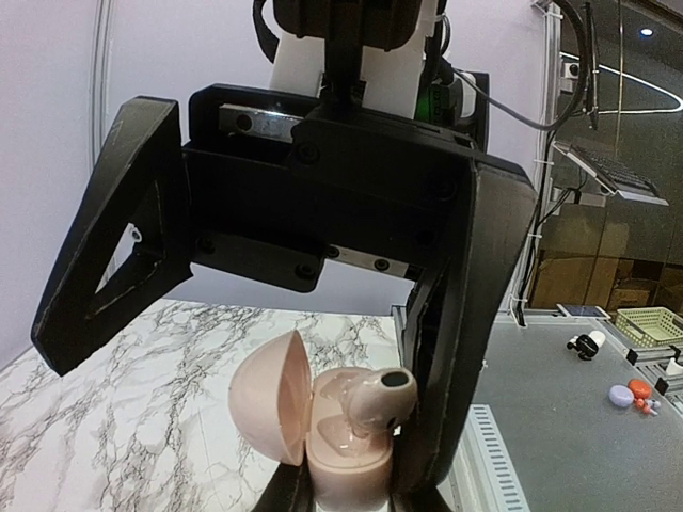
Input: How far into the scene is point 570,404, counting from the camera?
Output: Close to 473 mm.
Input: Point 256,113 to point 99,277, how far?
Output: Straight line: 71 mm.
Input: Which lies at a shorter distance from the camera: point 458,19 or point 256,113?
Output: Closer: point 256,113
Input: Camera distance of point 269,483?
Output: It's 67 mm away.
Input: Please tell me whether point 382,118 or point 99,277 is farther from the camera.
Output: Point 382,118, it's more distant.
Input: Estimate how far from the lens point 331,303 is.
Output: It's about 804 mm away.
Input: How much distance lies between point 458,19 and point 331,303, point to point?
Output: It's about 673 mm.
